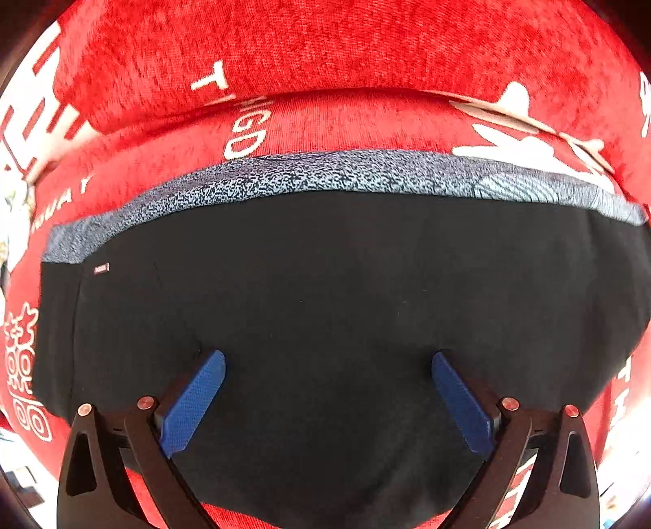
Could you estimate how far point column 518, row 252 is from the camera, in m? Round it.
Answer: 0.11 metres.
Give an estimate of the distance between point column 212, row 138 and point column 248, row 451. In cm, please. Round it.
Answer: 21 centimetres.
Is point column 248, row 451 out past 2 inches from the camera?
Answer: Yes.
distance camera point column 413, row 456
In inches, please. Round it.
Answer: 3 inches.
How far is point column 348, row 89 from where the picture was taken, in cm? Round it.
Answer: 17 centimetres.
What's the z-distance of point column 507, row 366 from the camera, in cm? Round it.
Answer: 10 centimetres.
